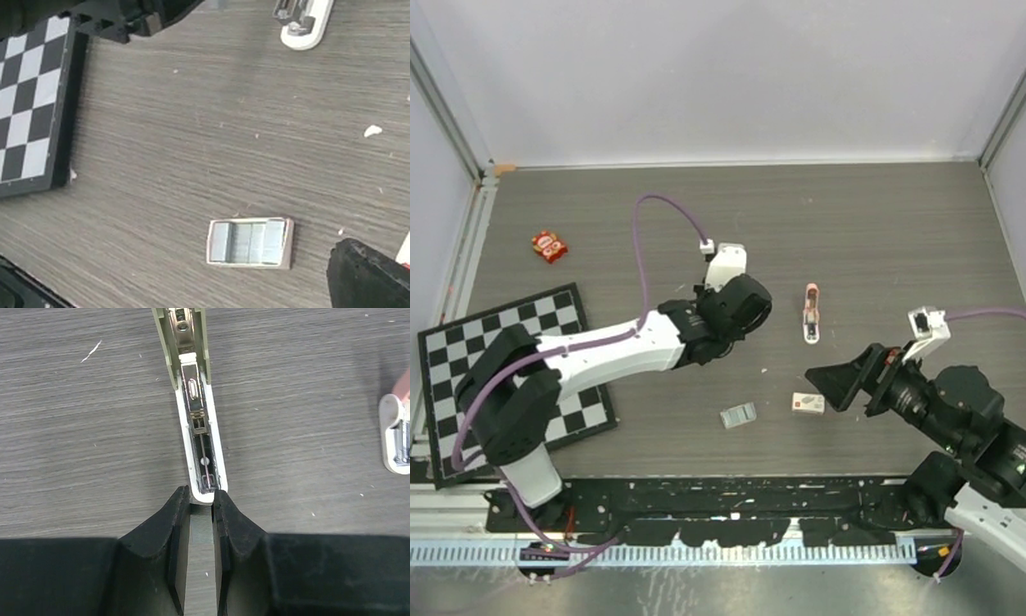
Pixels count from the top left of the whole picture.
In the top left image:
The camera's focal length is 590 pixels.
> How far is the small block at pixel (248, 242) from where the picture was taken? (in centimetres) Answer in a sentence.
The distance between the lens and the small block at pixel (248, 242) is 37.2 cm.
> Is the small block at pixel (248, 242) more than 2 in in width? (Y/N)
N
